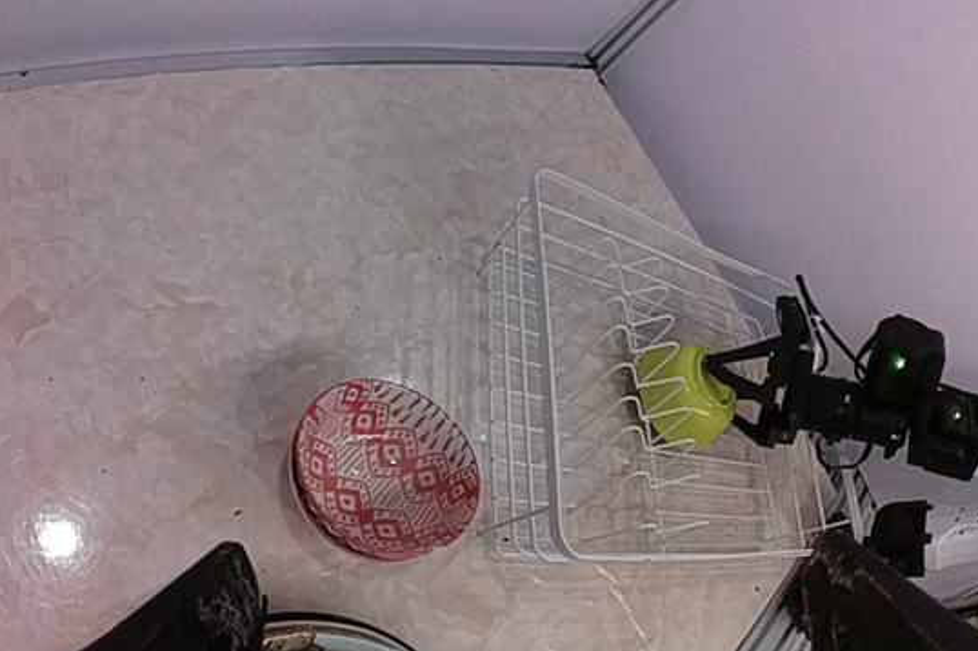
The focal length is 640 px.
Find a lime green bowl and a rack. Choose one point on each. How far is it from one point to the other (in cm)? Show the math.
Lime green bowl: at (688, 404), depth ≈ 56.8 cm
Rack: at (595, 286), depth ≈ 67.4 cm
Difference in the image plane ≈ 13.0 cm
Depth difference = 67.4 - 56.8 = 10.6 cm
Distance = √(difference in the image plane² + depth difference²) = √(13.0² + 10.6²) = 16.8 cm
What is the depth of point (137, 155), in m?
0.428
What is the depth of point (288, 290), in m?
0.459
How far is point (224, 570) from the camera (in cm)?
8.5
